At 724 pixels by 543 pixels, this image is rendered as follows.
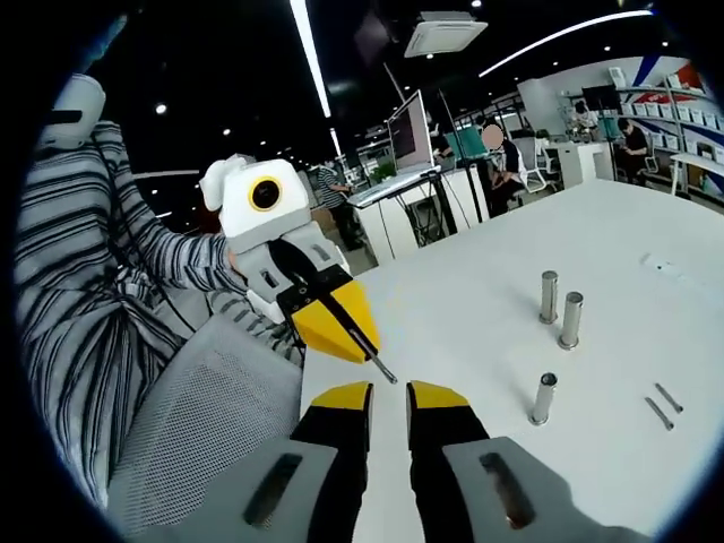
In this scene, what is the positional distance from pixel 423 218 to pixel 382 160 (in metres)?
2.462

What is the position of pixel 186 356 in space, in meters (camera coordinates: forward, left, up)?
(0.212, 0.235, -0.097)

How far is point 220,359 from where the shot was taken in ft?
0.825

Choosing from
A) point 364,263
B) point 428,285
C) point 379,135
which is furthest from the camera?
point 379,135

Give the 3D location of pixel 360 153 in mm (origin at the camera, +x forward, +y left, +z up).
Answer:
(4335, 340, 2493)

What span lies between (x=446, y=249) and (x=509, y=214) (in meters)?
0.255

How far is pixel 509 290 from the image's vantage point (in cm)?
32.8

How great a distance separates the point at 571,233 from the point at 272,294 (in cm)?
55.2

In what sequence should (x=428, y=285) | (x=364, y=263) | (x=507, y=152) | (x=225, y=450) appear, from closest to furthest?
1. (x=225, y=450)
2. (x=428, y=285)
3. (x=507, y=152)
4. (x=364, y=263)

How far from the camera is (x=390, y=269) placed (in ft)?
1.829

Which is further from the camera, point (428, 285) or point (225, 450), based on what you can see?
point (428, 285)

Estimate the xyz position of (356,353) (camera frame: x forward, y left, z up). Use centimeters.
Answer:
(12.6, 1.1, -4.1)

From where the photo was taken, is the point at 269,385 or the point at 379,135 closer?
the point at 269,385

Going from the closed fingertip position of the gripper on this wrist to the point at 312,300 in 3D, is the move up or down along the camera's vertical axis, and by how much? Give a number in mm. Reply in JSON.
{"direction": "up", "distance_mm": 48}

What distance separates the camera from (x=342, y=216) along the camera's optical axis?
378.1cm

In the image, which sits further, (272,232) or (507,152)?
(507,152)

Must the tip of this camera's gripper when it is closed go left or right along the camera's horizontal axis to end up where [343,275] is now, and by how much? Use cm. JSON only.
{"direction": "left", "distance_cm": 2.7}

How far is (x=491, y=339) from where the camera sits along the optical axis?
0.261m

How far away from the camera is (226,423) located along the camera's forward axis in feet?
0.635

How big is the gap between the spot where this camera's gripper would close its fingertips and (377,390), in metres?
0.153

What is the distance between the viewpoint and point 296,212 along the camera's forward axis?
7.34 inches

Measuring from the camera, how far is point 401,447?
183 mm

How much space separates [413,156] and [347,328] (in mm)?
725

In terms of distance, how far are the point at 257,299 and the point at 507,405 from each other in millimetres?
232

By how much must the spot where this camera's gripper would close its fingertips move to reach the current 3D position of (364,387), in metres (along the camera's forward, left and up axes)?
(-0.021, 0.010, 0.010)

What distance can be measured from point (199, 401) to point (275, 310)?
18.3 cm

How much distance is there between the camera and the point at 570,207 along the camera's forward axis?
489mm
